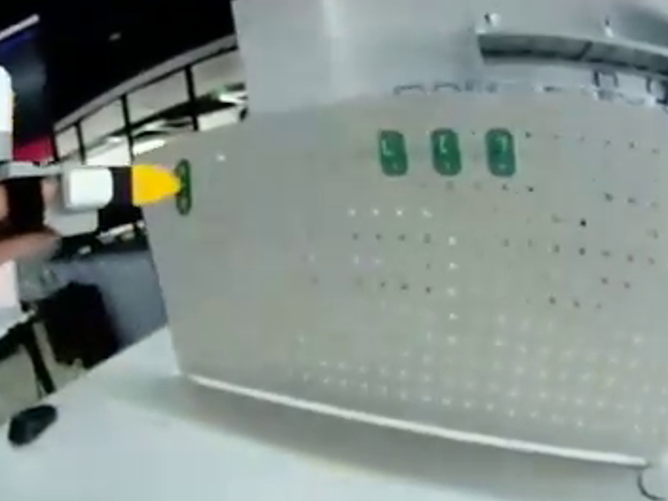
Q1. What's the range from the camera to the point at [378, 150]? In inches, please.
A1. 15.4 inches

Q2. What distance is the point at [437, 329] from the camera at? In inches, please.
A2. 16.1 inches

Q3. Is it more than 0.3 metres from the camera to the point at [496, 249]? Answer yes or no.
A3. Yes

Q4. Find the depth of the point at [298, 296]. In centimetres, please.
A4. 47.2 centimetres

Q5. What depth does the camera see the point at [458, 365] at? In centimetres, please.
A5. 40.7 centimetres

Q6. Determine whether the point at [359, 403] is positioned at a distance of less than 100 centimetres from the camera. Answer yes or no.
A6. Yes

